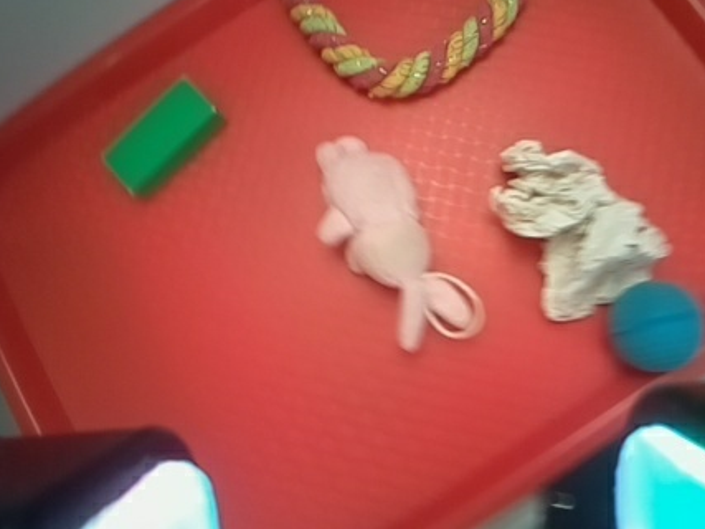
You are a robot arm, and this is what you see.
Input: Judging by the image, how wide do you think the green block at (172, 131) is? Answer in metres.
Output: 0.032 m
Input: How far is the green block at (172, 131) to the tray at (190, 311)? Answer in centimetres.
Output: 9.2 cm
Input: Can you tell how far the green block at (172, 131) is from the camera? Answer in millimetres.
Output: 272 mm
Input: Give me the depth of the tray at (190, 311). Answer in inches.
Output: 10.7 in
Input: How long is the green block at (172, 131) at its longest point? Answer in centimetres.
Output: 6.0 cm
